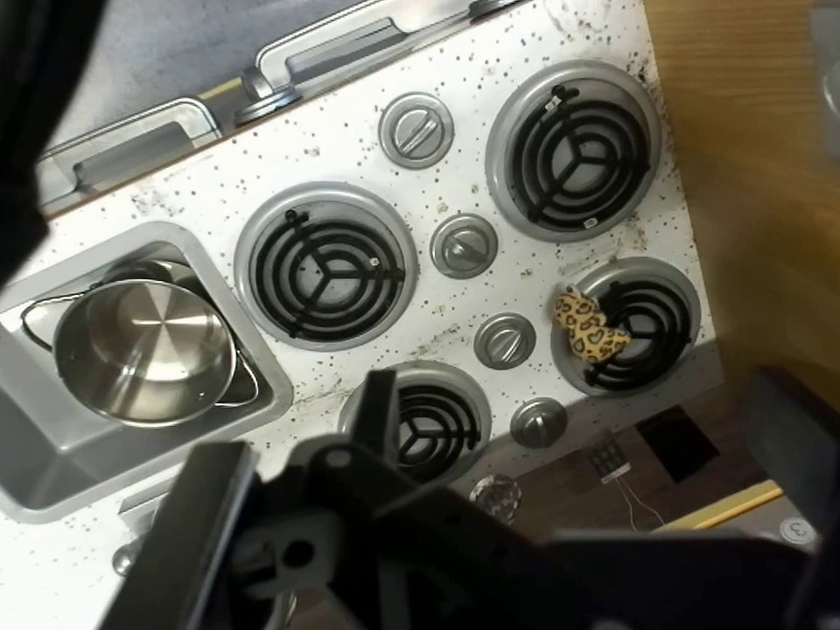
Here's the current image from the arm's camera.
(1) Reading the image line by line, starting at the top like a page of text, which of the black burner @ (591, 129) or the yellow leopard-print toy comes earlier? Format: JSON
Solution: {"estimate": "the black burner"}
(2) Which half of the frame is the worse place to drop a tool that must not touch the yellow leopard-print toy, left or right? Format: JSON
Solution: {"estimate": "right"}
